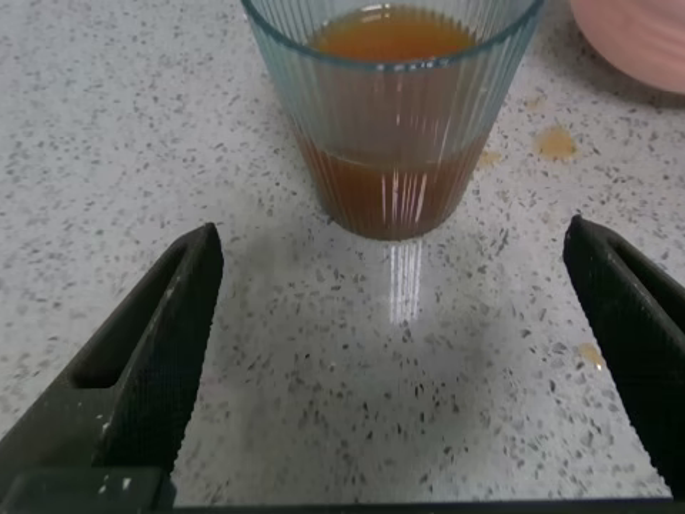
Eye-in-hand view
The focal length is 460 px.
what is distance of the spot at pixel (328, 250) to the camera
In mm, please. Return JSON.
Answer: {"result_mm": 206}
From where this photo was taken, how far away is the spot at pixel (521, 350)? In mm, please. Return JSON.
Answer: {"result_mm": 181}
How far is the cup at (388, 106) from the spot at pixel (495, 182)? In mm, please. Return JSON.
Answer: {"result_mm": 113}
